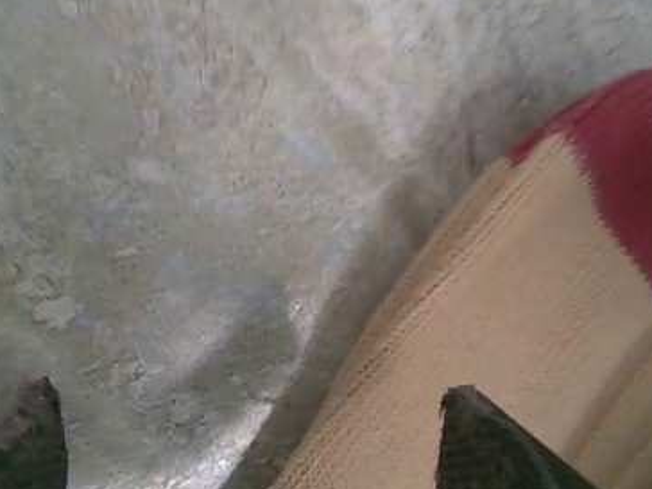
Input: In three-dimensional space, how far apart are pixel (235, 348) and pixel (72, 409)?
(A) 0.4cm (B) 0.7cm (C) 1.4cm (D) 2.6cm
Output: (D) 2.6cm
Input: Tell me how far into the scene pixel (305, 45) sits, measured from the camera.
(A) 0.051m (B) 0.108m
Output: (B) 0.108m
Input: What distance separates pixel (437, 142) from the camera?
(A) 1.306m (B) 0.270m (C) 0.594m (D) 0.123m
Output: (D) 0.123m
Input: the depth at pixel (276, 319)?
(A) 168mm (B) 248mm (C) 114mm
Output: (C) 114mm
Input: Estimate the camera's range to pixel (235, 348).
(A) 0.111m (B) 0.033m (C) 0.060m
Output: (A) 0.111m
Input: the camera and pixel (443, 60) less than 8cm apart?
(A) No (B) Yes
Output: (A) No
